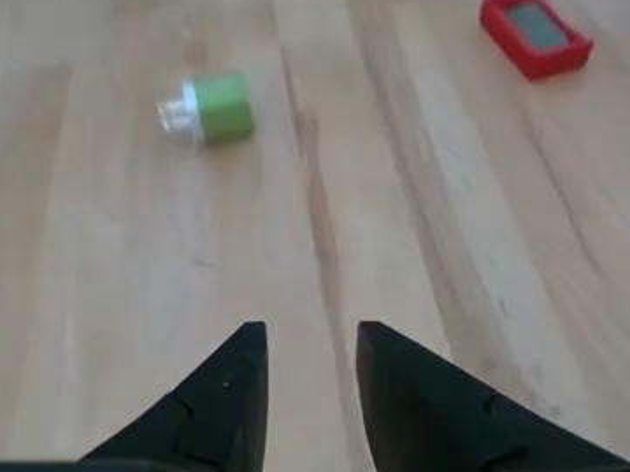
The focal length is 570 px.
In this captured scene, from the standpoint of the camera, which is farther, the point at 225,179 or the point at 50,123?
the point at 50,123

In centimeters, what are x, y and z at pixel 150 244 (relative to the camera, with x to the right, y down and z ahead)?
(-8.2, 0.4, 27.3)

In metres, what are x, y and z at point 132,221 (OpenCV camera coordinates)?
(-0.093, -0.007, 0.282)

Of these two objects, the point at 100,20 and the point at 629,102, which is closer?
the point at 629,102

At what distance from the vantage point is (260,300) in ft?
0.828

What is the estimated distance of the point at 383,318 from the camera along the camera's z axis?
246 millimetres

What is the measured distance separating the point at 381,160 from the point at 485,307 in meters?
0.093

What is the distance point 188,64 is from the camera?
35.4 centimetres

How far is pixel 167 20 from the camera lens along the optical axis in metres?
0.384

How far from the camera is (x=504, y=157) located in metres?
0.295

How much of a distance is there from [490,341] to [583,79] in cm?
17.2

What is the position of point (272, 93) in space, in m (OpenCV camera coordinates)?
(-0.026, -0.083, 0.333)

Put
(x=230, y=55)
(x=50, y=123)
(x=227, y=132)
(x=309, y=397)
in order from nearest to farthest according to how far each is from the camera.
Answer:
(x=309, y=397) → (x=227, y=132) → (x=50, y=123) → (x=230, y=55)

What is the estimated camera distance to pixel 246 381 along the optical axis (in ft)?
0.255

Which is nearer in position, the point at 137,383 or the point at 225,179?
the point at 137,383

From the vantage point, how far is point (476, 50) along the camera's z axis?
34.5 centimetres

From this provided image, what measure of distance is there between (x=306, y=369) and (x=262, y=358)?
0.149 meters

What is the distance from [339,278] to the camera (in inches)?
10.14

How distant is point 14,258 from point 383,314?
0.600 feet

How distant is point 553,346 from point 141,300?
0.576 ft

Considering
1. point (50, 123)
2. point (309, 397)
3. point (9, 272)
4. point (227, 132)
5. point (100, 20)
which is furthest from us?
point (100, 20)

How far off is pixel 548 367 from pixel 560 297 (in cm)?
3.3

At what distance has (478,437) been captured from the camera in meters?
0.065
